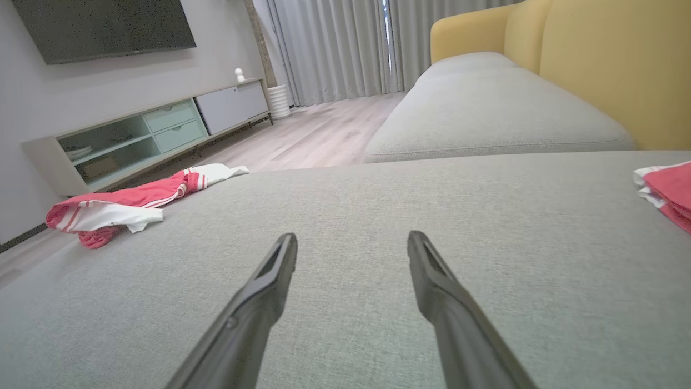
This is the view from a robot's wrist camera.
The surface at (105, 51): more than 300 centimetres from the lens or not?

no

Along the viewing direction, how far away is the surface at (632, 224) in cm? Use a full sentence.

From the look of it, the surface at (632, 224) is 21.7 centimetres from the camera.

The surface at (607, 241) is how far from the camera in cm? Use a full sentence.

The surface at (607, 241) is at a depth of 20.6 centimetres.

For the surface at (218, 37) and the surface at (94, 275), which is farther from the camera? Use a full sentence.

Between the surface at (218, 37) and the surface at (94, 275), the one lying at greater depth is the surface at (218, 37).

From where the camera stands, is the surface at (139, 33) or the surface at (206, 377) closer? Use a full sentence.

Of the surface at (139, 33) and the surface at (206, 377), the shallower in depth is the surface at (206, 377).

